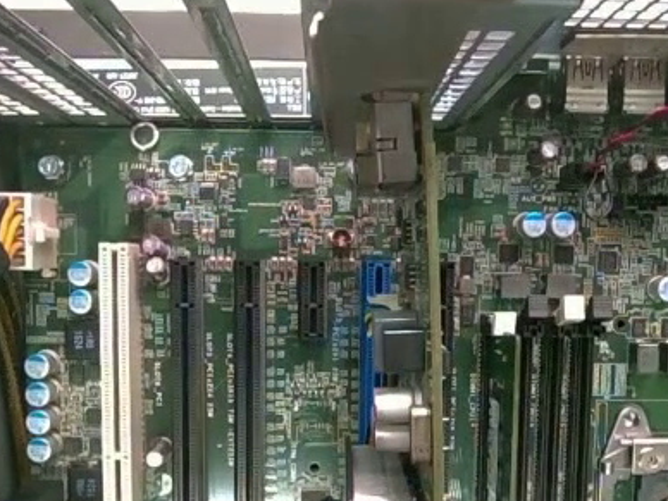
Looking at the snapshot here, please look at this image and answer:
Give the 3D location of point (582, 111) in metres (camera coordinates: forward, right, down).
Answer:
(0.210, 0.076, -0.042)

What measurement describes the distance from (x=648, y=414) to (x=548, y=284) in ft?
0.188

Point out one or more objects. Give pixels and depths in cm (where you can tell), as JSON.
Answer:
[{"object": "gpu", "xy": [431, 396]}, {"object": "motherboard", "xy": [260, 205], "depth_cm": 22.4}]

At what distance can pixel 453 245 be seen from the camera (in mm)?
224

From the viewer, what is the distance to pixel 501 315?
8.05 inches

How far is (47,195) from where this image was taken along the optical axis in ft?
0.733

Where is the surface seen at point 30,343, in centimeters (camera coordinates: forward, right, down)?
(22.1, -10.0, 3.1)

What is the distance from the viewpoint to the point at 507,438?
0.726 ft

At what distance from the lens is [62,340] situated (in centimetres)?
22.1

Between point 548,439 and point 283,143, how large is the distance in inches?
5.19

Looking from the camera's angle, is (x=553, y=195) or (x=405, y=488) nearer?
(x=405, y=488)

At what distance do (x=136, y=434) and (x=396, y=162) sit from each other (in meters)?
0.141

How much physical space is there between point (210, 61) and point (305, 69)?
24 millimetres

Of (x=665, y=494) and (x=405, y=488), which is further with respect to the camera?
(x=665, y=494)

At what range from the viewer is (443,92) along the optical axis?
178 mm

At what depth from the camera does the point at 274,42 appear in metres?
0.150

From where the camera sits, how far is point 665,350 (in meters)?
0.220

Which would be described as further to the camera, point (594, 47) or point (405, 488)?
point (594, 47)
